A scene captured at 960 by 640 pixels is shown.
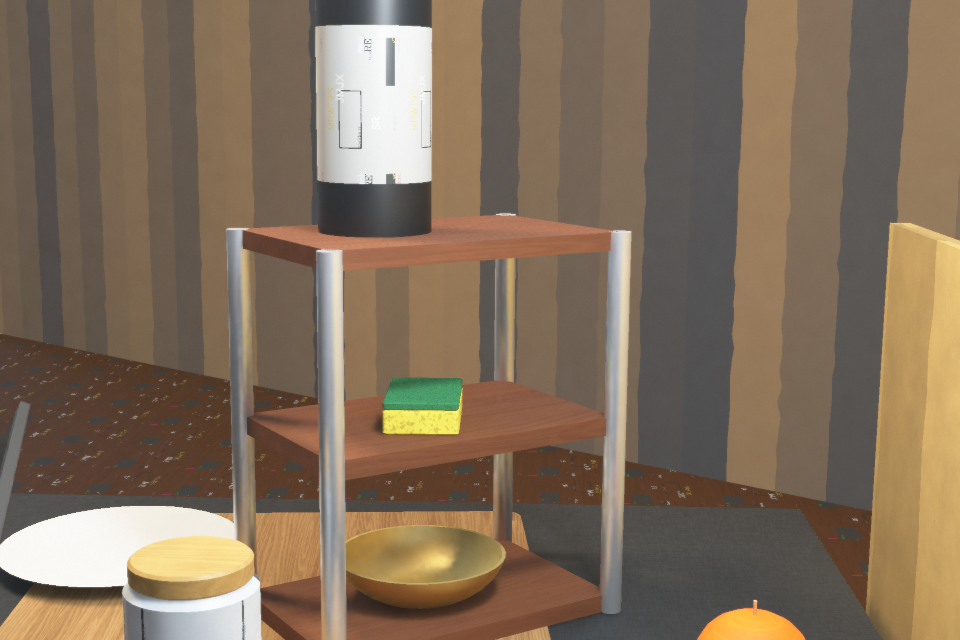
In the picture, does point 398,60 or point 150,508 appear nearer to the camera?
point 398,60

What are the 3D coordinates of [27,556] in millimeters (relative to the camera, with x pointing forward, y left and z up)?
(1175, 404, -211)

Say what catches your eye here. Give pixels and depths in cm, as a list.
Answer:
- sponge [422, 406]: 99.6 cm
- jar [192, 591]: 79.0 cm

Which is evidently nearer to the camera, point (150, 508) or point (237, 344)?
point (237, 344)

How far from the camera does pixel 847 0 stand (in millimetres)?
3229

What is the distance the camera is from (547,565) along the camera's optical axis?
1.152m

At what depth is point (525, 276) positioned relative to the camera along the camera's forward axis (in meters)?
3.934

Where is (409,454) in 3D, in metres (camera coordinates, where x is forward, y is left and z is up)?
(0.962, 0.052, -0.098)

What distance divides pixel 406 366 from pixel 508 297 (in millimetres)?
3112

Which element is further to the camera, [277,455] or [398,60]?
[277,455]

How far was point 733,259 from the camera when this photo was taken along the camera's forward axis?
138.20 inches

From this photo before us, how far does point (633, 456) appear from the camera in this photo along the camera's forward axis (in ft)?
12.422

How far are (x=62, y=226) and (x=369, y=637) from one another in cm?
462.9

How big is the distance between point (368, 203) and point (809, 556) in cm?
55.4

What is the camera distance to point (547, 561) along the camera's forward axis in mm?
1161

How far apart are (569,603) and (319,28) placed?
0.494 m

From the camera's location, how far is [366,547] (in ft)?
3.672

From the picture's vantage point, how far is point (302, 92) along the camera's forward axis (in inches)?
172.85
